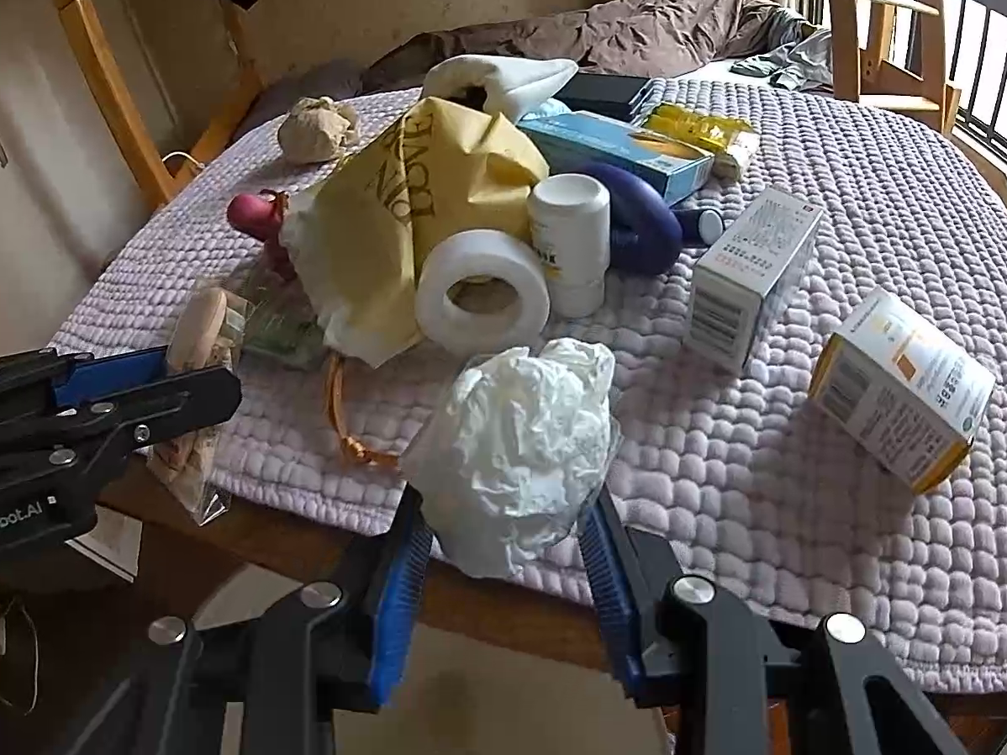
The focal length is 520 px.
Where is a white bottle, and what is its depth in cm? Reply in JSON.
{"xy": [571, 229], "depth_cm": 17.8}
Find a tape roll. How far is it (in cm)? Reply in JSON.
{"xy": [482, 300], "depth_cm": 20.4}
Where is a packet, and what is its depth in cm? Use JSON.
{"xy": [201, 346], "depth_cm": 14.0}
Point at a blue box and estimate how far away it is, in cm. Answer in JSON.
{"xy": [617, 153], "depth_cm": 21.7}
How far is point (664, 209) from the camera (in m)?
0.19
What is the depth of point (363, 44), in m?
1.90
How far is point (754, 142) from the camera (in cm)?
27.1
